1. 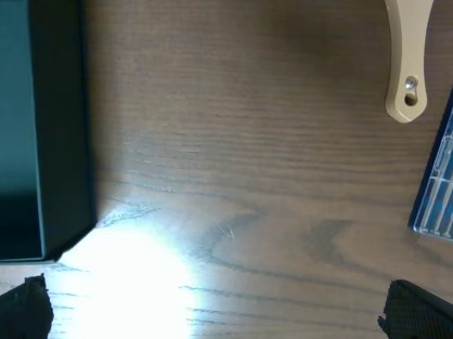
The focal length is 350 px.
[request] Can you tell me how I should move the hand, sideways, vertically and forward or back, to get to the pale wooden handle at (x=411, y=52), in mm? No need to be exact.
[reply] right: 144, up: 50, forward: 203
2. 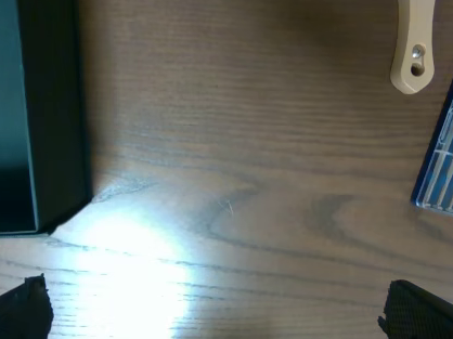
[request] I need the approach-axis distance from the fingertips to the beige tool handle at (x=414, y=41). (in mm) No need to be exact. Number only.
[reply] 196
